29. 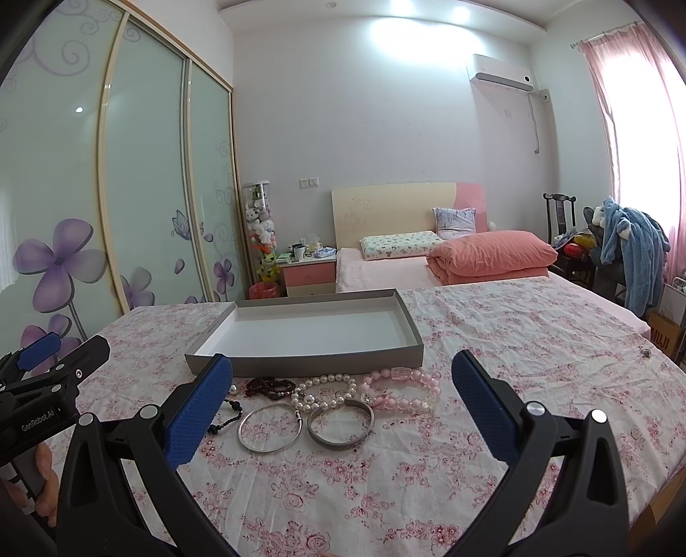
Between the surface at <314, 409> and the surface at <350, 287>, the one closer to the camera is the surface at <314, 409>.
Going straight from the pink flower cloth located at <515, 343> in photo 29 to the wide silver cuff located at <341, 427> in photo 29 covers 27.2 centimetres.
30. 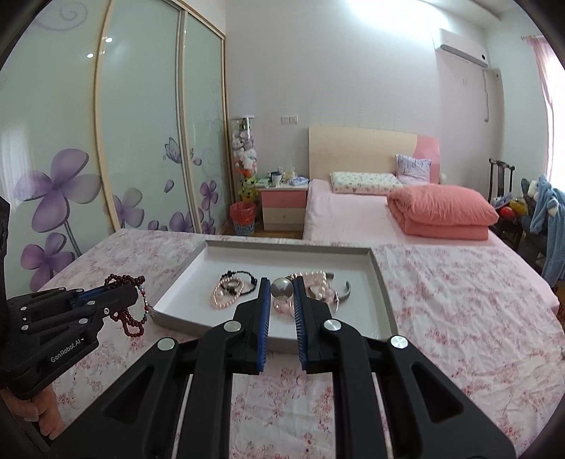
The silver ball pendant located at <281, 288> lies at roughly 11.8 centimetres from the camera.
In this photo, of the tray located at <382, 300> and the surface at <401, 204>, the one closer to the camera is the tray located at <382, 300>.
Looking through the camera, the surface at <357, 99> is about 186.0 centimetres away.
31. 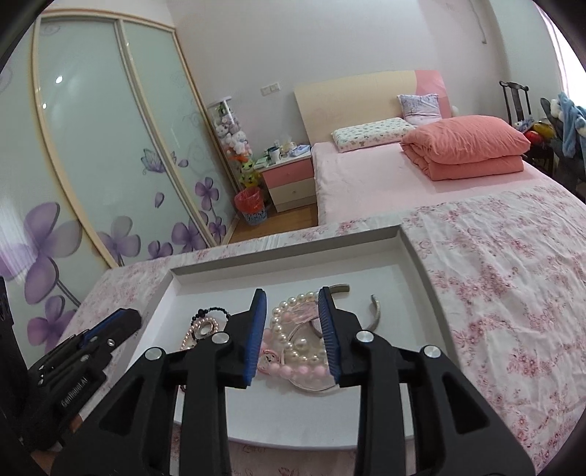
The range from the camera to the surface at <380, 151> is 138.4 centimetres.
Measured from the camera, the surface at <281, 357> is 17.0 centimetres away.
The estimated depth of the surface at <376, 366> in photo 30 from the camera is 6.3 centimetres.
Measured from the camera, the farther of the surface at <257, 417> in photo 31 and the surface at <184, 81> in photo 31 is the surface at <184, 81> in photo 31.
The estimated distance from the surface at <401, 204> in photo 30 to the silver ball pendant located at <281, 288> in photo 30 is 135.2 centimetres.
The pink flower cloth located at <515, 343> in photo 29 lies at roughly 31.8 centimetres from the camera.
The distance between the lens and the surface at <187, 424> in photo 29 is 6.4 centimetres.
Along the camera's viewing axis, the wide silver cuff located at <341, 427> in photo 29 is 23.2 centimetres out.
